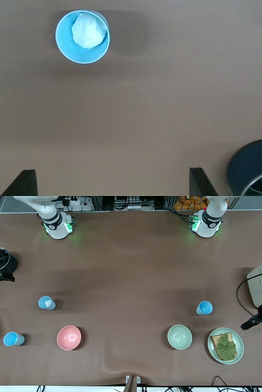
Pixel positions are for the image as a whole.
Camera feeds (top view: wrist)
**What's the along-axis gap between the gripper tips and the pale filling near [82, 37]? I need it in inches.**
Approx. 10.9 in

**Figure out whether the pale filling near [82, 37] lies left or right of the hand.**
Left

